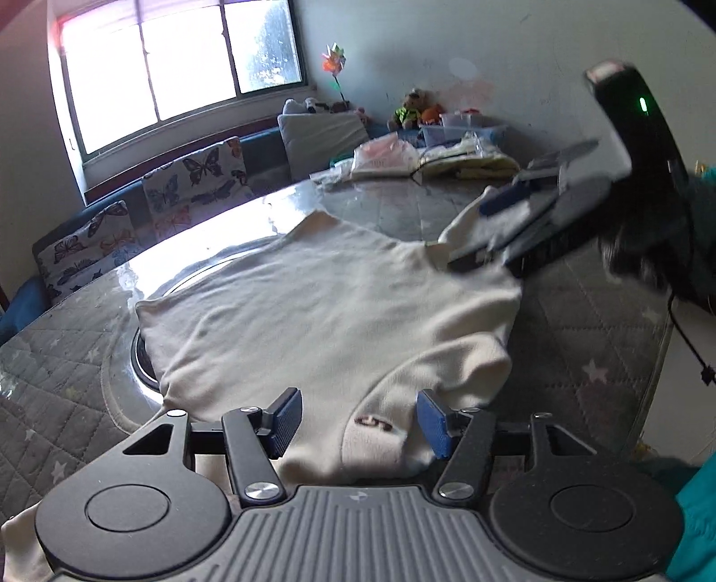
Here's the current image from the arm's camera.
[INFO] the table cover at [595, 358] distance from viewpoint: 0.199 metres
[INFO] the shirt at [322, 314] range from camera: 0.286 metres
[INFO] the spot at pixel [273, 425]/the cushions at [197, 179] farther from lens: The cushions at [197, 179]
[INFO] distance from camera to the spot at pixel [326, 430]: 0.183 metres
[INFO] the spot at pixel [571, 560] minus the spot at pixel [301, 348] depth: -0.219 metres
